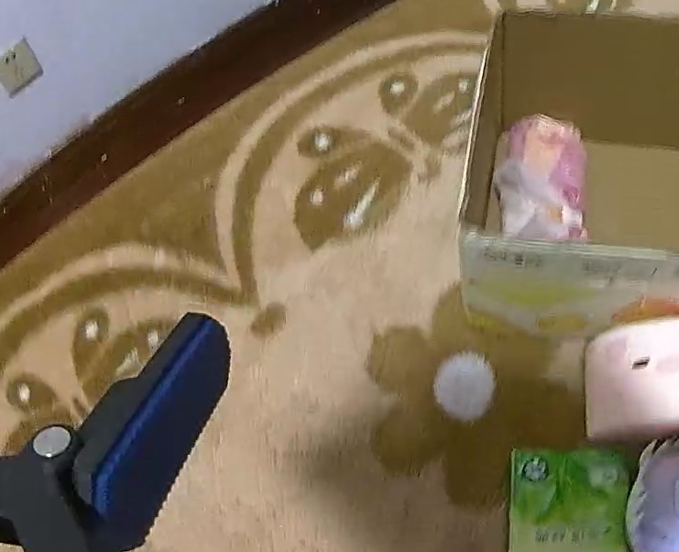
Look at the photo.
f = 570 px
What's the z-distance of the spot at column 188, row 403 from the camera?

10.2 centimetres

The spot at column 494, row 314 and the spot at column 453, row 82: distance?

21.8 centimetres

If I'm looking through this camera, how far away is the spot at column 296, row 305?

33.4 centimetres

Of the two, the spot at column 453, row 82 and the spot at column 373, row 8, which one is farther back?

The spot at column 373, row 8

